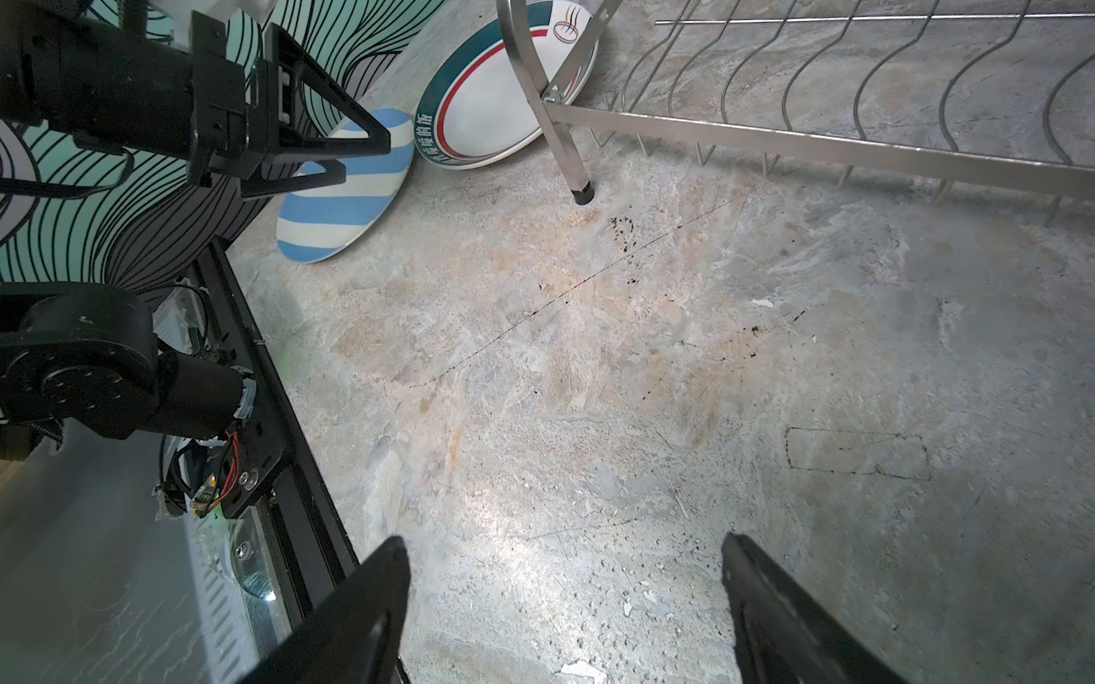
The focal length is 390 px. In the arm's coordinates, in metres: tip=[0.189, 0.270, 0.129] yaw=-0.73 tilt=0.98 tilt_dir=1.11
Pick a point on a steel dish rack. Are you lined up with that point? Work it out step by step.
Steel dish rack: at (982, 172)
Where the gripper would land if it went straight down: (648, 549)
Error right in the image ≈ 0.141 m
Error up in the image ≈ 0.108 m
Image right, in the arm's axes = (cos(yaw), sin(yaw)) = (cos(-0.73), sin(-0.73)) = (0.745, -0.667)
Image up, in the arm's axes = (-sin(yaw), cos(yaw)) = (0.667, 0.745)
Move = error right × image right + error up × image up = 0.141 × (0.745, -0.667) + 0.108 × (0.667, 0.745) = (0.177, -0.014) m
New position = tip + move = (0.189, 0.270) + (0.177, -0.014) = (0.366, 0.256) m
Distance to move = √(0.177² + (-0.014)²) = 0.178 m
Lined up (within 0.02 m)? 0.178 ≥ 0.02, so no
